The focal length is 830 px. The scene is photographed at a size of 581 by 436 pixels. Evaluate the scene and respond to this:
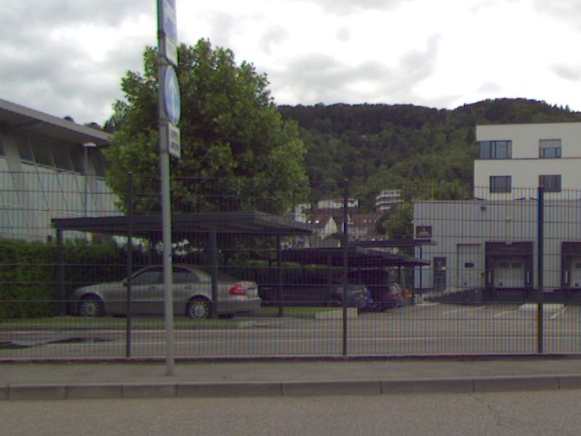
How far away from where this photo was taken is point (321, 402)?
7.62 m

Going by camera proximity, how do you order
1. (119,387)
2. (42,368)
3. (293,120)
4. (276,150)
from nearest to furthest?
(119,387) → (42,368) → (276,150) → (293,120)

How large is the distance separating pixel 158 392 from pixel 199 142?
1953 centimetres

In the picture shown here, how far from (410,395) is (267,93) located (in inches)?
889

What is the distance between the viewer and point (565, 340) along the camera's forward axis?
484 inches

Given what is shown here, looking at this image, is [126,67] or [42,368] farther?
[126,67]

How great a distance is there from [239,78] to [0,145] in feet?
76.3

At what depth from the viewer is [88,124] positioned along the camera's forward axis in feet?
172

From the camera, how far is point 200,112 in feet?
89.6

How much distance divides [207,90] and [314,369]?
64.5 ft

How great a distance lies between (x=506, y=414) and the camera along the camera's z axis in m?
7.10

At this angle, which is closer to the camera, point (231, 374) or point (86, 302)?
point (231, 374)

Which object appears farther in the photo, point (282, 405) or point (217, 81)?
point (217, 81)

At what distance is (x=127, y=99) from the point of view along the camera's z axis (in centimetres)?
3099

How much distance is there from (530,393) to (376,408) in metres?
1.76

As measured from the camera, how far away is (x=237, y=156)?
90.6 feet

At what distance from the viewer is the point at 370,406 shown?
24.3 feet

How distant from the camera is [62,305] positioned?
22.9m

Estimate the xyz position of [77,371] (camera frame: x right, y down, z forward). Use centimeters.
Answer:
(-205, 146, 857)

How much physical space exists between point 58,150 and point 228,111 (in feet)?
92.9

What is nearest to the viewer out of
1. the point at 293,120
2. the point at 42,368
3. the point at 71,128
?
the point at 42,368

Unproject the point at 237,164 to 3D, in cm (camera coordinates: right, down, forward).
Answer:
(-168, -171, 2934)

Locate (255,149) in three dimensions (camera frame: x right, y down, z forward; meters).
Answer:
(-1.07, -2.17, 28.43)
